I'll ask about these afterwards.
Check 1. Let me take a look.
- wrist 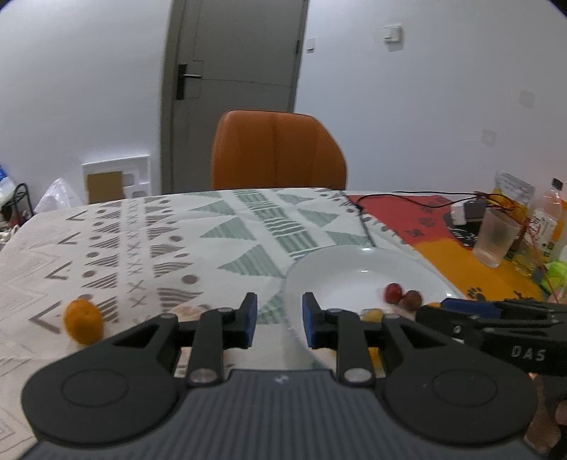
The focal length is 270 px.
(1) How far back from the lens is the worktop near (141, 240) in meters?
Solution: Around 0.33 m.
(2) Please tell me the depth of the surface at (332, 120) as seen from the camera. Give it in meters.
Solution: It's about 1.35 m away.
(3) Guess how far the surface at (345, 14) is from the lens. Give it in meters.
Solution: The depth is 1.03 m.
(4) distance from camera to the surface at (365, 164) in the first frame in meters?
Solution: About 1.18 m.
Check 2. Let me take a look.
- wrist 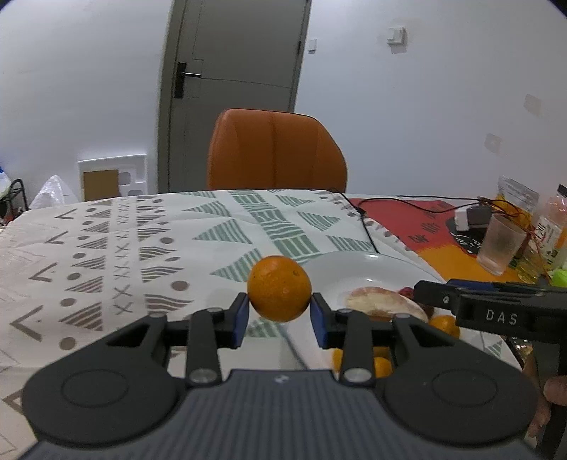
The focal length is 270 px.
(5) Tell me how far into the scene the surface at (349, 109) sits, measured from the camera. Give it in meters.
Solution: Looks like 1.19 m.
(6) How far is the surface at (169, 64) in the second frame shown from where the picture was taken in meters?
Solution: Approximately 1.19 m.
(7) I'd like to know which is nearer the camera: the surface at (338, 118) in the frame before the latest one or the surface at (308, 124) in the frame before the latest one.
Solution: Going with the surface at (308, 124) in the frame before the latest one.
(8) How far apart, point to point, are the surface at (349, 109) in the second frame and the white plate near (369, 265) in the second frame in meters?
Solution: My estimate is 1.15 m.
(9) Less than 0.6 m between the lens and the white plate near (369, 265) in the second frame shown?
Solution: yep
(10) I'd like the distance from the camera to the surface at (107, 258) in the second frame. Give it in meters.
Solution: The depth is 0.27 m.
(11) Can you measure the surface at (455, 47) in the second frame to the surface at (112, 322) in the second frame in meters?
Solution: I'd say 1.15 m.
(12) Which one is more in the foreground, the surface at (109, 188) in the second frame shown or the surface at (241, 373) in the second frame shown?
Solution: The surface at (241, 373) in the second frame shown is nearer.
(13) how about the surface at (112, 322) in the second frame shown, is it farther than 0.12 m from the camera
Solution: yep
